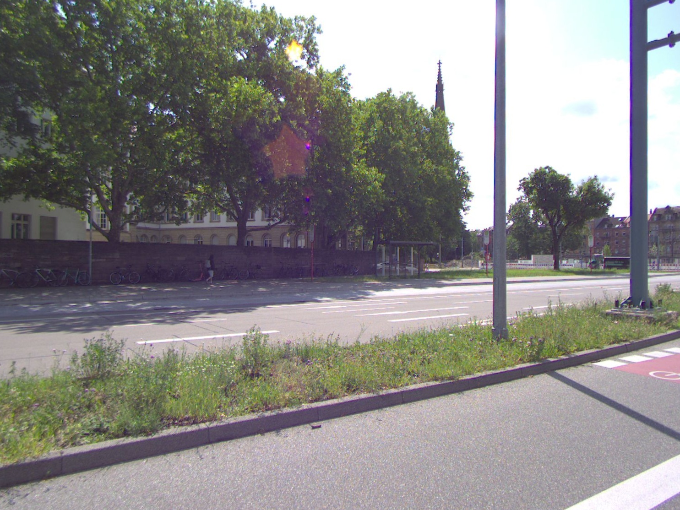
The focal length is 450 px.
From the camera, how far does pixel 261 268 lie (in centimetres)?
3195

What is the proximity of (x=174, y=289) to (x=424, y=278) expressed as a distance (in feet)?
53.2

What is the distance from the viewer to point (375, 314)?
12541mm

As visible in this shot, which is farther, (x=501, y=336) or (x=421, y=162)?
(x=421, y=162)

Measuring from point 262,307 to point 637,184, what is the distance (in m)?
10.6

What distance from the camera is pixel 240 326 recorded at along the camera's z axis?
10.1 m

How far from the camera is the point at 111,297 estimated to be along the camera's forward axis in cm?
1750

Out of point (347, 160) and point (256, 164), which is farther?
point (347, 160)

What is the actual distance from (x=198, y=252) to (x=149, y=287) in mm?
7748

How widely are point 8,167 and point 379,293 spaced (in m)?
20.3

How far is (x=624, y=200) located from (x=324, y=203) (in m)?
21.4

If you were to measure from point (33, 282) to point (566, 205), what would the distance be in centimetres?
4792

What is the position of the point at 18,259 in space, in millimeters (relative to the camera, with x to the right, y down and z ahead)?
(-15108, 224, 20091)

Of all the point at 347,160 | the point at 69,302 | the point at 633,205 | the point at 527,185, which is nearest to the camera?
the point at 633,205

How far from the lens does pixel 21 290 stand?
17.8 m

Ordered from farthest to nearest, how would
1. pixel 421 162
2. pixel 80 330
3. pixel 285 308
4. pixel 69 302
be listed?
pixel 421 162 → pixel 69 302 → pixel 285 308 → pixel 80 330

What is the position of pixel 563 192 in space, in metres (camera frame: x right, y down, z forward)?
(23.28, -6.32, 49.21)

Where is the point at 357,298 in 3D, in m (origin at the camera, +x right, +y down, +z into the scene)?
(0.66, 1.68, 18.03)

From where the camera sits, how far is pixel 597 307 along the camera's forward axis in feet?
34.6

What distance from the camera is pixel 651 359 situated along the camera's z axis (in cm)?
678

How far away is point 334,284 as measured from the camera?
24.0 m

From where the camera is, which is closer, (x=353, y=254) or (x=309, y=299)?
(x=309, y=299)

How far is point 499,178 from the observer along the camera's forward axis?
7.48 m
